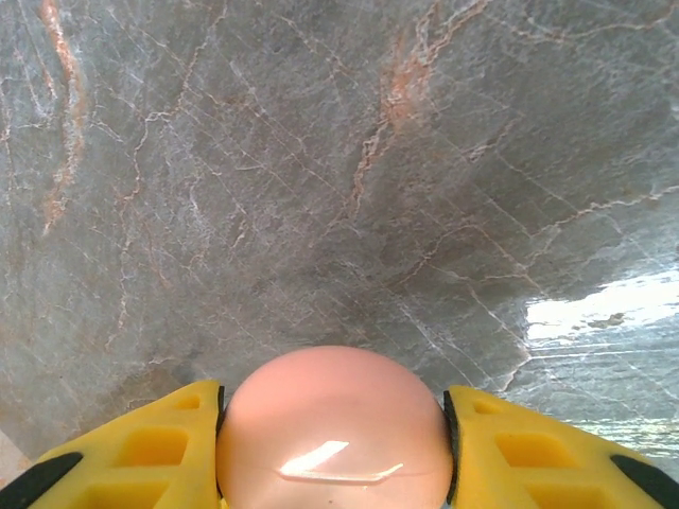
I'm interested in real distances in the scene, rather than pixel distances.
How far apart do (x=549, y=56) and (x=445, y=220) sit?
0.04 metres

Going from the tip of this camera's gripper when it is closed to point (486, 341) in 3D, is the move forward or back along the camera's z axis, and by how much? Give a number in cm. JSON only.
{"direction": "forward", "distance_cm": 2.1}

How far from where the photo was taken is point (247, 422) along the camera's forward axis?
0.249ft

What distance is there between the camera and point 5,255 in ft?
0.73

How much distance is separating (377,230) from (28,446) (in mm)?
486

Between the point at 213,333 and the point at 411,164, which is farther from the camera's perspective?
the point at 213,333

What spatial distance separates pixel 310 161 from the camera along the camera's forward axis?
111 mm

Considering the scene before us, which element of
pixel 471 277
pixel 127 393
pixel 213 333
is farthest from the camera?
pixel 127 393

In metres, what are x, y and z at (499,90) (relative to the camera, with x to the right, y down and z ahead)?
(0.032, -0.033, 0.084)

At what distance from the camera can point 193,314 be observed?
6.70 inches

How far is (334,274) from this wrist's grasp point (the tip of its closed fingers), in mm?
44

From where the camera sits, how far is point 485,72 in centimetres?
8.3

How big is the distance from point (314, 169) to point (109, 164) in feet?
0.28

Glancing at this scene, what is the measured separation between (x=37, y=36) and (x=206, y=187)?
73 millimetres

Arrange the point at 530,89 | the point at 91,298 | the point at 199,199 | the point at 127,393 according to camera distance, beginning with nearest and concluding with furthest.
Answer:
the point at 530,89 < the point at 199,199 < the point at 91,298 < the point at 127,393

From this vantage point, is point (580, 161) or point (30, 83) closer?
point (580, 161)

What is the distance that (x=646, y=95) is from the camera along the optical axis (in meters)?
0.07

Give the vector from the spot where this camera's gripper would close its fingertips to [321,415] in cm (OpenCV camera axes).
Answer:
(-0.4, -0.5, -1.8)

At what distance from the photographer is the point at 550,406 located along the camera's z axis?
0.12 metres

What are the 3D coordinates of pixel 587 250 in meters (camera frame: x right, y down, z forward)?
(0.054, 0.000, 0.091)

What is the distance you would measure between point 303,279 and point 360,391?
0.06 m

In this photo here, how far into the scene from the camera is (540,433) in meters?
0.07

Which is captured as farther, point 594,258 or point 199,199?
point 199,199

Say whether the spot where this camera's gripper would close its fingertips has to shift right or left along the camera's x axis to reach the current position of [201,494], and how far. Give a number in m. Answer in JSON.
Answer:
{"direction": "left", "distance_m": 0.023}

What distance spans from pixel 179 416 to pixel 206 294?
0.292 feet

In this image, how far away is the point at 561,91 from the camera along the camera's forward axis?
7.9 centimetres

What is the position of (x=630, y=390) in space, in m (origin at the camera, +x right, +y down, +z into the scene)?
(0.072, 0.035, 0.103)
